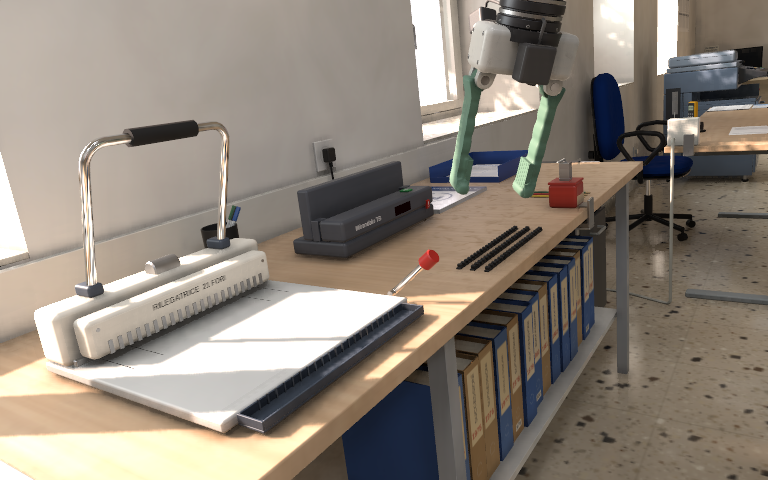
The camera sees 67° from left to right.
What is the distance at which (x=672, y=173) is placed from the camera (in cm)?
252.5

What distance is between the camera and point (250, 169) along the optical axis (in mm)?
1446

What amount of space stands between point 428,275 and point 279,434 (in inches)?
20.03

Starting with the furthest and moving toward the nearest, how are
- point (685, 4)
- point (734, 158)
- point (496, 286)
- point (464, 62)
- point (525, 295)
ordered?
point (685, 4) → point (734, 158) → point (464, 62) → point (525, 295) → point (496, 286)

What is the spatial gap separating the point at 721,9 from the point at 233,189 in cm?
850.0

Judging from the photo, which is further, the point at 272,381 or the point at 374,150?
the point at 374,150

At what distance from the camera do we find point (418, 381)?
117.1cm

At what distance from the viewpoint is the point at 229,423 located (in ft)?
2.056

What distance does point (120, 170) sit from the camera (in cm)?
116.3

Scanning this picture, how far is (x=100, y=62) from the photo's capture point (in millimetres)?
1117

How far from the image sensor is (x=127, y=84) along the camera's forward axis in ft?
3.823

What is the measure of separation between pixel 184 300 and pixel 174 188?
448 millimetres

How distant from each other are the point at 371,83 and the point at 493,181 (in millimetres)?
501

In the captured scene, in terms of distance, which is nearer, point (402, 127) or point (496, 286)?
point (496, 286)

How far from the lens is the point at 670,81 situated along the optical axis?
499.3 centimetres

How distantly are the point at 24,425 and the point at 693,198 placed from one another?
4840 mm

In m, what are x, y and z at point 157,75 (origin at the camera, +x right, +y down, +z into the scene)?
(-0.474, -0.344, 1.220)

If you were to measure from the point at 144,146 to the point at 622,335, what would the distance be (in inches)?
67.91

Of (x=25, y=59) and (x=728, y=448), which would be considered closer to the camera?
(x=25, y=59)

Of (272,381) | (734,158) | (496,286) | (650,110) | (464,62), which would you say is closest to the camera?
(272,381)

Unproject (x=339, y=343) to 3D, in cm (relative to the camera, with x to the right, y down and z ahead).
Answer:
(-6.0, 13.9, 78.1)

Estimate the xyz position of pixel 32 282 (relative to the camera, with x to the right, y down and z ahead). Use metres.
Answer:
(-0.614, 0.074, 1.018)

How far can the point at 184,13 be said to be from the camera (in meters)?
1.266
